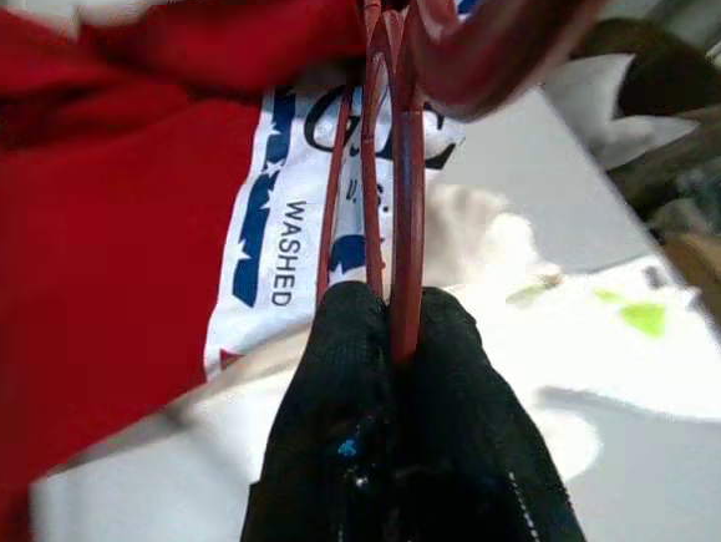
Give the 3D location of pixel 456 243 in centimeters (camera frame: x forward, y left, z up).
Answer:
(40.3, -7.6, 2.2)

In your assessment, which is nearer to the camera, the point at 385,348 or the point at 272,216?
the point at 385,348

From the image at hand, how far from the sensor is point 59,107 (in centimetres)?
27.0

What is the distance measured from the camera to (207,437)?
0.23 metres

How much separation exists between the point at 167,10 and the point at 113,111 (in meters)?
0.06

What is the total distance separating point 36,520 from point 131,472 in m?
0.04

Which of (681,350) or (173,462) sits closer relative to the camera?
(173,462)

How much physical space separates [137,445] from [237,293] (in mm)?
86

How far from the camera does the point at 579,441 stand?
381 millimetres

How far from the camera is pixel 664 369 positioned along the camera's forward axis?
0.48 metres

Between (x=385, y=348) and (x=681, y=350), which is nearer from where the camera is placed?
(x=385, y=348)

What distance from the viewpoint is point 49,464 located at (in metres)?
0.21

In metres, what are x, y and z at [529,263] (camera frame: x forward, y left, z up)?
(0.452, -0.151, 0.007)

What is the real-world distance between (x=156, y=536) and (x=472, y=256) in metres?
0.29

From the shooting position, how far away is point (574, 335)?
41.9 cm

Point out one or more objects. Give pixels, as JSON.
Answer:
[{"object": "printed chest panel", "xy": [284, 203]}, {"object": "red wire hanger", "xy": [409, 202]}]

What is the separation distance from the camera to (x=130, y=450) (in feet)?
0.75

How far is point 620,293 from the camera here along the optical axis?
0.50 m
